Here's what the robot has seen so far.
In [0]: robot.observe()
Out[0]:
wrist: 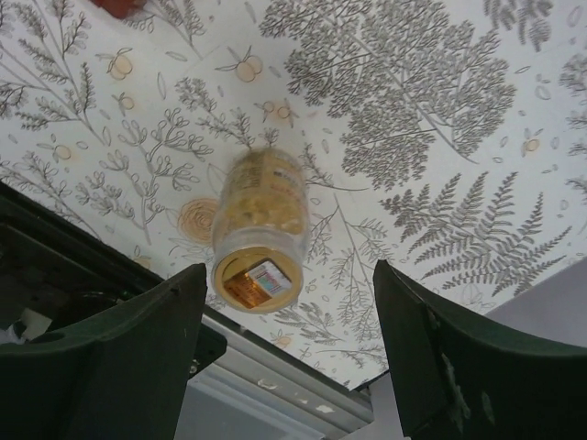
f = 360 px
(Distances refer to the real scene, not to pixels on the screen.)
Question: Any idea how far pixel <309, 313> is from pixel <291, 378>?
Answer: Roughly 93 mm.

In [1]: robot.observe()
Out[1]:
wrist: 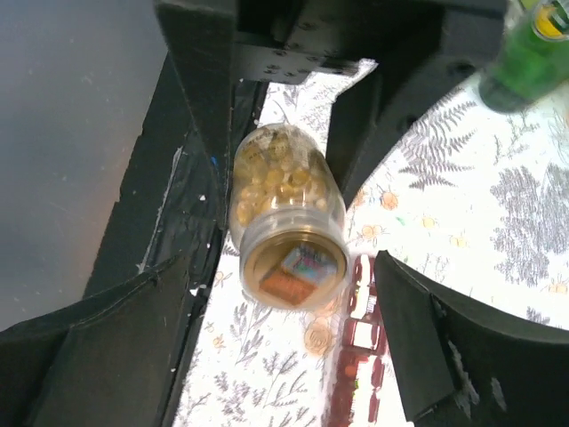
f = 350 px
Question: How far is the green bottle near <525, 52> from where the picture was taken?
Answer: Roughly 293 mm.

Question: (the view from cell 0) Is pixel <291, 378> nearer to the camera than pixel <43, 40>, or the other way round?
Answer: Pixel <43, 40>.

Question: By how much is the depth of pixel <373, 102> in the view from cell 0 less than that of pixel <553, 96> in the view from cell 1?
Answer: 155 mm.

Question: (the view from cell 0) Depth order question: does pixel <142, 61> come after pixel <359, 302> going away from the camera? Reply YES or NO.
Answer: NO.

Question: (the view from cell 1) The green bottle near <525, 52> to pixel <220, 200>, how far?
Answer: Roughly 298 mm.

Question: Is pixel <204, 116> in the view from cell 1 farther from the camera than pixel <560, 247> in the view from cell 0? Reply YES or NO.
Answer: NO.

